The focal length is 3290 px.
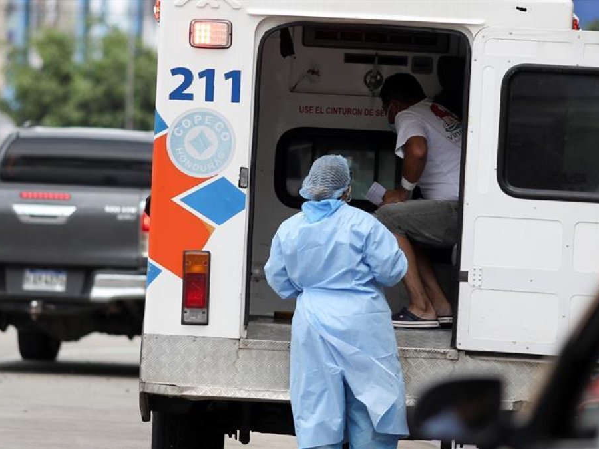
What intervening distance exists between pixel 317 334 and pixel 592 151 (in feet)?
4.65

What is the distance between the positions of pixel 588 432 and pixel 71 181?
864 inches

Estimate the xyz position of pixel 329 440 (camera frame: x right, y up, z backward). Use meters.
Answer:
(0.13, -0.90, -13.79)

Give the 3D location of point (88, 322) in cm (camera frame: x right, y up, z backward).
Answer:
(-165, -77, -2585)

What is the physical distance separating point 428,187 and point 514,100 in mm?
2671

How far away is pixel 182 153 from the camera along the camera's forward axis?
1408 centimetres

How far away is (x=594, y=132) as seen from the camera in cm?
1400

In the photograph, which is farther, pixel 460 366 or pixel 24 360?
pixel 24 360

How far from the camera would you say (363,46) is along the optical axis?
61.0ft

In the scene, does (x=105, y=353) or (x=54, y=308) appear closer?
(x=54, y=308)

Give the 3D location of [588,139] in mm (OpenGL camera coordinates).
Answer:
(1231, 363, -13986)

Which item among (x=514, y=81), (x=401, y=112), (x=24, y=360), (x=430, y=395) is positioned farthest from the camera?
(x=24, y=360)

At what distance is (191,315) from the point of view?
14.0m

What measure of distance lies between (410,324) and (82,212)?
29.8 feet

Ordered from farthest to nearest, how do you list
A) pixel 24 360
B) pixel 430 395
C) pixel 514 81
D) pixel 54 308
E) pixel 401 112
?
pixel 24 360 > pixel 54 308 > pixel 401 112 > pixel 514 81 > pixel 430 395

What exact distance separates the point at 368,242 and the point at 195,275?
76 centimetres

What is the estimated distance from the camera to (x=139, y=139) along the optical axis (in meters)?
28.4

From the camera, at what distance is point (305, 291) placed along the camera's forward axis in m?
14.2

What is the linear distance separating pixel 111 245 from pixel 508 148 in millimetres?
10964

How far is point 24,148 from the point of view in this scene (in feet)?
92.7

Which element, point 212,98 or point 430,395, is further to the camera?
point 212,98

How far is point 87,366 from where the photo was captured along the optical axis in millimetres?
28712

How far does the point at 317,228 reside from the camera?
1410 cm
